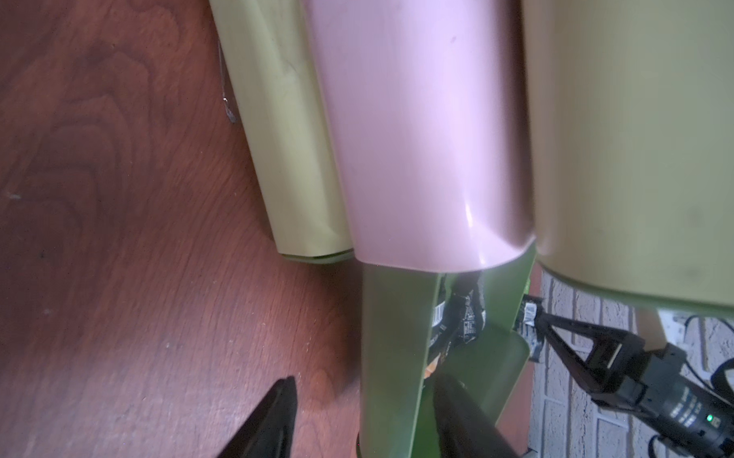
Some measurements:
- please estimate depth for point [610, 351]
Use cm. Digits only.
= 28.5
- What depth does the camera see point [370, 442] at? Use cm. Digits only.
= 16.1
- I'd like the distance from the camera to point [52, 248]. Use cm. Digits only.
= 11.9
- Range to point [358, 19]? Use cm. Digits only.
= 8.1
